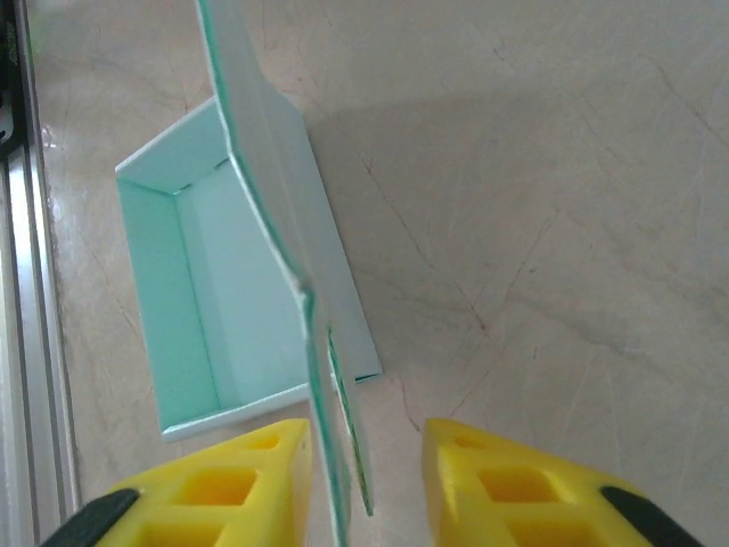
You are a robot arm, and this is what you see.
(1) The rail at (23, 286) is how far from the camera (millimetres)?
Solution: About 349 millimetres.
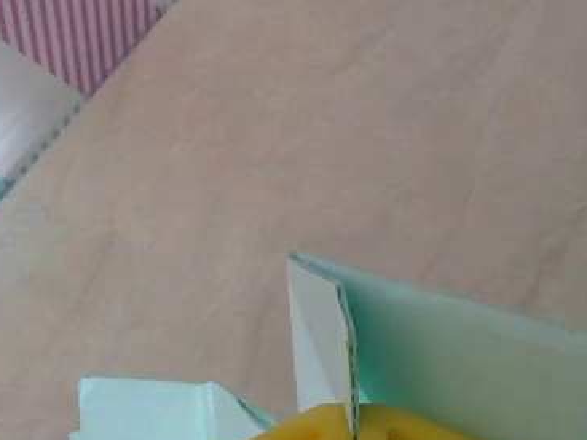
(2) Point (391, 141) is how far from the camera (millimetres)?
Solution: About 277 millimetres.
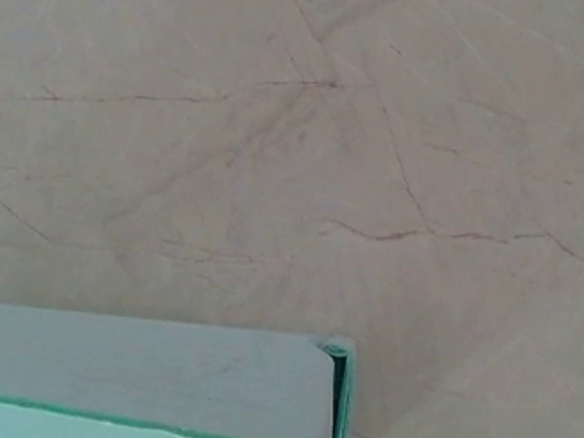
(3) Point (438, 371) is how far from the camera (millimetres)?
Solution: About 209 millimetres.
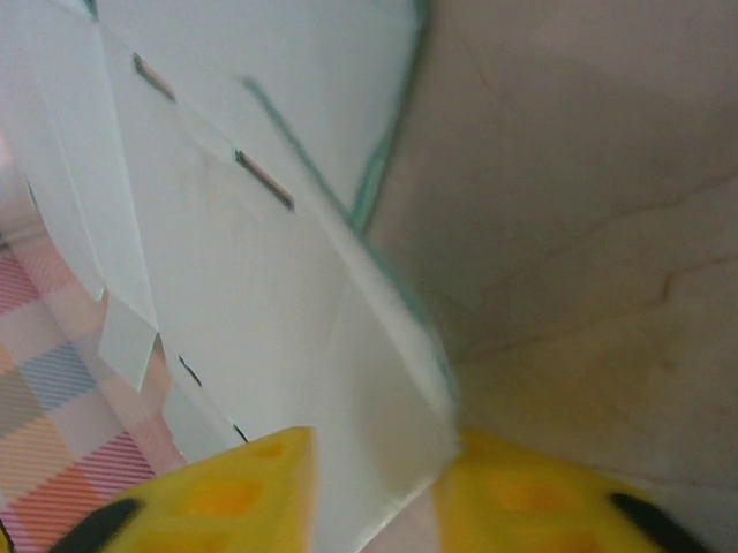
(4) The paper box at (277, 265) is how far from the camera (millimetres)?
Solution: About 109 millimetres.
